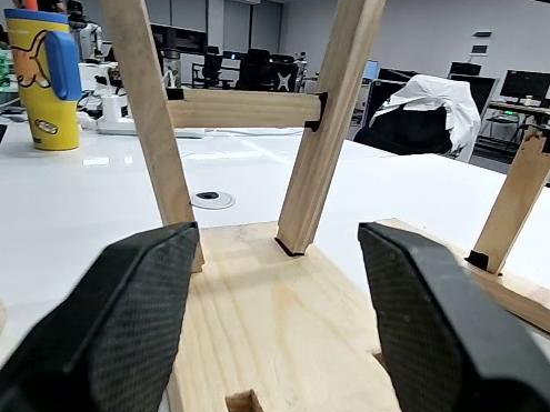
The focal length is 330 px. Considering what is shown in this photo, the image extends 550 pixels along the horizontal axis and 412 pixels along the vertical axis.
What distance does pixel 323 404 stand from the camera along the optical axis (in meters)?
0.153

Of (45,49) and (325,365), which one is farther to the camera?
(45,49)

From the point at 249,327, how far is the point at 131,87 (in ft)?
0.497

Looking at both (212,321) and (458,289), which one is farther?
(212,321)

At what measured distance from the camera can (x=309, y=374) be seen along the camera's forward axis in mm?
167

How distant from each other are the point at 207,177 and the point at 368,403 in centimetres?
40.7

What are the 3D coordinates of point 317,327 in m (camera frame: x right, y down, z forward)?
(0.025, 0.072, 0.200)

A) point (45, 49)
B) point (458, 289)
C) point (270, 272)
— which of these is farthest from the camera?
point (45, 49)

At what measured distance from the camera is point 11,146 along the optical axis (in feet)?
1.874

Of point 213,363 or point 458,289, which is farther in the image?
point 213,363

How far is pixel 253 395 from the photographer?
155 millimetres

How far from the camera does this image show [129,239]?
3.07 inches

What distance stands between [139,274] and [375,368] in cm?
15.3

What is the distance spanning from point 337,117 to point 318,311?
0.458ft

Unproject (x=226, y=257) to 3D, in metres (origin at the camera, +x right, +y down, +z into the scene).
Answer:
(-0.038, 0.040, 0.260)

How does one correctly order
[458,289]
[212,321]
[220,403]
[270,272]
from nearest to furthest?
[458,289] → [220,403] → [212,321] → [270,272]

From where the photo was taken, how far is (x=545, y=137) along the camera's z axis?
0.249 metres

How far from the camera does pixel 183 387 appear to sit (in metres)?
0.155

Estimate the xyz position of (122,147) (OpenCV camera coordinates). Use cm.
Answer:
(-28.6, -11.0, 63.3)

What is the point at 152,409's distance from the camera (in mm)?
71

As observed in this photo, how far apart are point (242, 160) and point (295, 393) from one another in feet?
1.634

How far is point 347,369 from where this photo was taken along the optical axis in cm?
17.3
